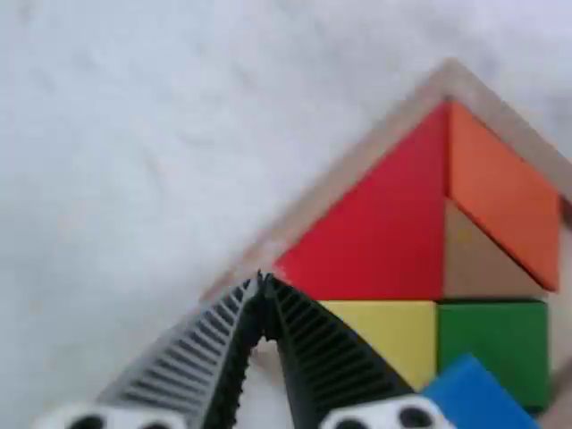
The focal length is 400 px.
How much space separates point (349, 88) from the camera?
0.478 feet

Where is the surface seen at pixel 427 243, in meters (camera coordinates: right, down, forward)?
(0.047, 0.009, 0.133)

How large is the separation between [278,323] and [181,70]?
0.331 ft

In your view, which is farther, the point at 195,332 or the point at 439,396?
the point at 439,396

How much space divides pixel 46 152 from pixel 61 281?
50 mm

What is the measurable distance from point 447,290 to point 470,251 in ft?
0.049

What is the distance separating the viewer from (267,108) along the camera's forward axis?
0.486 ft

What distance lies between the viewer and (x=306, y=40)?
0.147 metres

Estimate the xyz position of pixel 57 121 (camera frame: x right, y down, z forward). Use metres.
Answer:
(-0.088, -0.036, 0.156)

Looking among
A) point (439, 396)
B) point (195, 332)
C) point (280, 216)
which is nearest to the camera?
point (195, 332)

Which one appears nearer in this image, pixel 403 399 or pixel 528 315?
pixel 403 399

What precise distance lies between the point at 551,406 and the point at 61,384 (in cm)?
17.5

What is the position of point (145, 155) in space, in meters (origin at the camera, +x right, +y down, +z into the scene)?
(-0.053, -0.023, 0.152)

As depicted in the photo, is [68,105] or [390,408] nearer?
[390,408]

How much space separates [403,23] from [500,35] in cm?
3.4

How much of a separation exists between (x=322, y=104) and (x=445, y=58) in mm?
46

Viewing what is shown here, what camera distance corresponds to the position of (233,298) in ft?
0.362

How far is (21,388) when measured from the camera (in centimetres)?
15.6

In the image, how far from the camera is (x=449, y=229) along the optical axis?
0.133m

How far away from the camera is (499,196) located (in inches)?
5.16

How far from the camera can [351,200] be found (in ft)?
0.446

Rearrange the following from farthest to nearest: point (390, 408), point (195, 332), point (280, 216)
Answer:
point (280, 216)
point (195, 332)
point (390, 408)

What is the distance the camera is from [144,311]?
151mm
